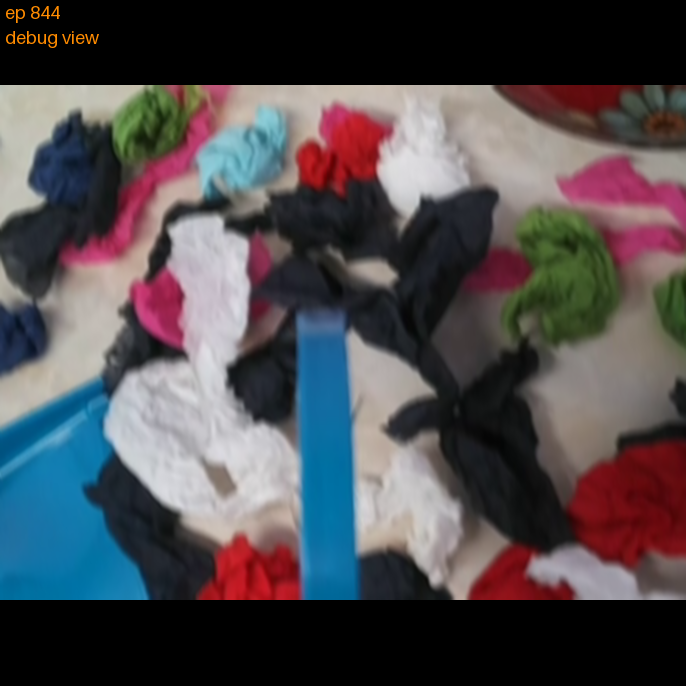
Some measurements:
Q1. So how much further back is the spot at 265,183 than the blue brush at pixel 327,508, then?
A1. about 22.9 cm

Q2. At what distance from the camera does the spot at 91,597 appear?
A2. about 29.1 cm

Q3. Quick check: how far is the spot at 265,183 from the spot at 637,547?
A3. about 20.7 cm

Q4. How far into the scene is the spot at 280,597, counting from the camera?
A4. about 25.3 cm

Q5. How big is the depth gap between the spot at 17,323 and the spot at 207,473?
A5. about 5.5 cm

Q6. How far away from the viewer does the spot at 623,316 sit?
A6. about 28.0 cm

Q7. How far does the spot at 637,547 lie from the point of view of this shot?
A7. about 23.6 cm

